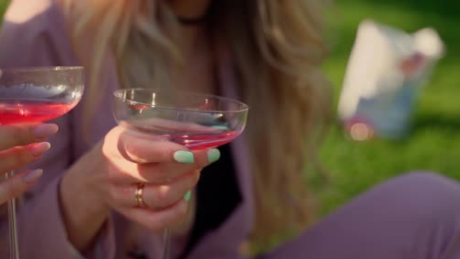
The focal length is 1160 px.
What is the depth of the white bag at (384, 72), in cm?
214.1
